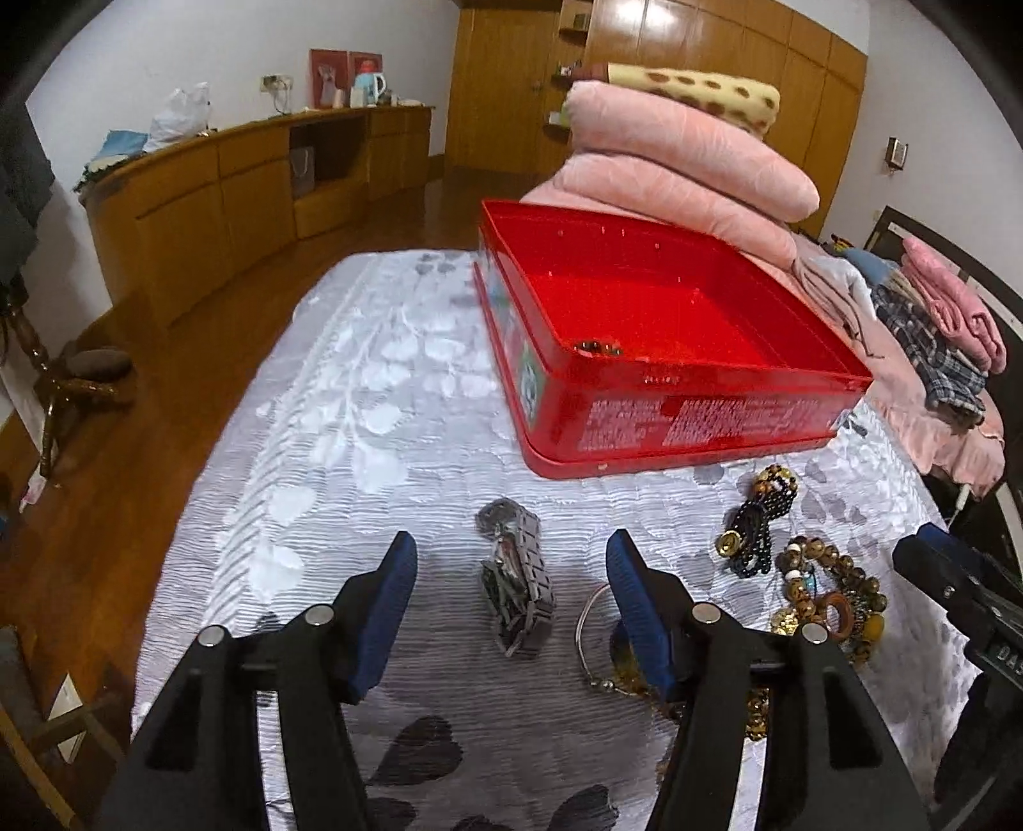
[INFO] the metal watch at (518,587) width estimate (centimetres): 2.3
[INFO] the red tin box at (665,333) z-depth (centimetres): 29.6
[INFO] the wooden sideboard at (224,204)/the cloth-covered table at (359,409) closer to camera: cloth-covered table
